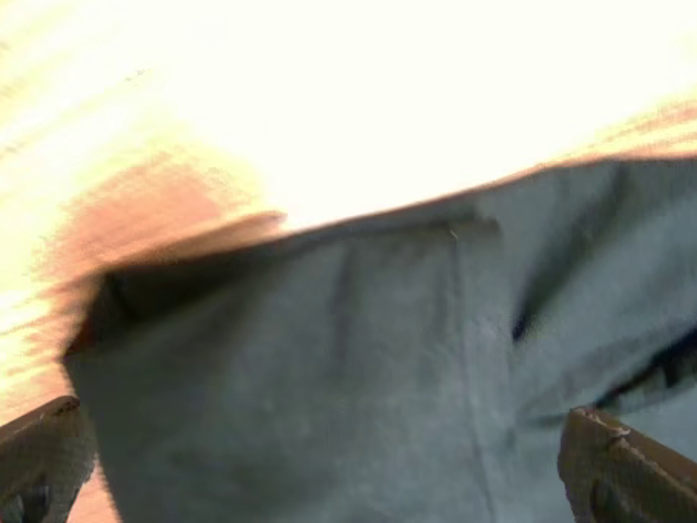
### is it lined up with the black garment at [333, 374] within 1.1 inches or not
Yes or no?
no

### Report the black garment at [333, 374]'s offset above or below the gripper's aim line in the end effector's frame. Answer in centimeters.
6 centimeters down.

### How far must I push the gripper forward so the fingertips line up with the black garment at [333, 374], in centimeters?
Approximately 9 centimeters.

